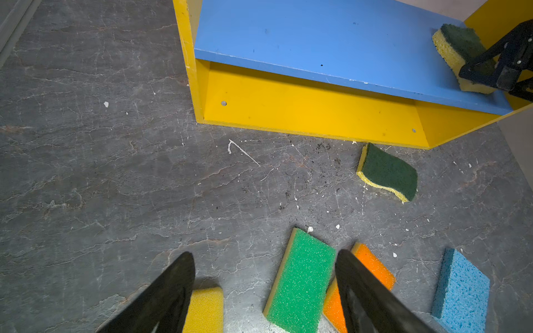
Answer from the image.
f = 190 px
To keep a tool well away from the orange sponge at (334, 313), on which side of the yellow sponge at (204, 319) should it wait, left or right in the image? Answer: Left
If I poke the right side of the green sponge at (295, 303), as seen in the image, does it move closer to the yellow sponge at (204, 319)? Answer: Yes
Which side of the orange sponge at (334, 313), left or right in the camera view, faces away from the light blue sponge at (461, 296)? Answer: Left
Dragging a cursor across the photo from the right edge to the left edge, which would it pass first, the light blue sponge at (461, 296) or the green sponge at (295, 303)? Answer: The light blue sponge
